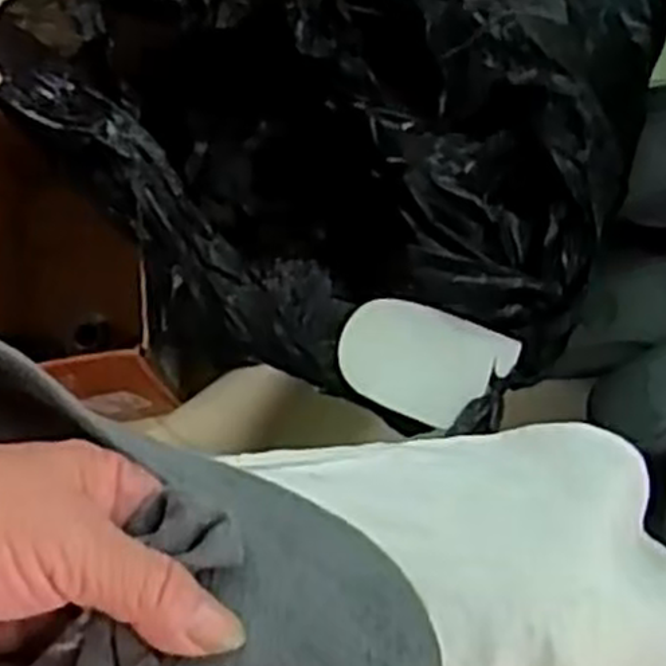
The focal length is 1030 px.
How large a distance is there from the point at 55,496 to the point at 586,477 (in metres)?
0.213

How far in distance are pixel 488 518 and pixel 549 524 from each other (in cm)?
2.4

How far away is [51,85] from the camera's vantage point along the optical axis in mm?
548

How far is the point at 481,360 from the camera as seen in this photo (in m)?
0.613

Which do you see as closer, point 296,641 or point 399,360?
point 296,641

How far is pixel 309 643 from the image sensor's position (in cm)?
31.9

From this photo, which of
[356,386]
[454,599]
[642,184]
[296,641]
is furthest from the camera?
[642,184]

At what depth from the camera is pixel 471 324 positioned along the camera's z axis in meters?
0.622

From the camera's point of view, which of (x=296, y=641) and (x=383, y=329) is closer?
(x=296, y=641)

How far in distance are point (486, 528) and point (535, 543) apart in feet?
0.062

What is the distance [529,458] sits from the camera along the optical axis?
0.427 metres

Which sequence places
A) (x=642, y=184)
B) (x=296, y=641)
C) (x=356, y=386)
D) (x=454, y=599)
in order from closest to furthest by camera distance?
(x=296, y=641)
(x=454, y=599)
(x=356, y=386)
(x=642, y=184)

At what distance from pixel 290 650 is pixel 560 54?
458 mm

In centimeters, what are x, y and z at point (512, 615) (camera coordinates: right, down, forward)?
(6.4, 10.1, 36.3)

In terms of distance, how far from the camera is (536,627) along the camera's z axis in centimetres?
36.2

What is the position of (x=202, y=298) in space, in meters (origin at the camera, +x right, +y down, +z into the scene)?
(-0.069, -0.018, 0.553)

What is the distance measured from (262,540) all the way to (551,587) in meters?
0.108

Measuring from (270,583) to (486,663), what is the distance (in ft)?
0.291

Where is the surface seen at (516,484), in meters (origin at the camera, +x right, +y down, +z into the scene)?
(0.073, 0.060, 0.407)

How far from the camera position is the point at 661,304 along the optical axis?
2.472 ft

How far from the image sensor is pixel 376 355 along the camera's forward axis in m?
0.610

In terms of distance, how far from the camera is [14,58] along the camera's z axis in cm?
57.8

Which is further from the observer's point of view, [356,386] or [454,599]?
[356,386]
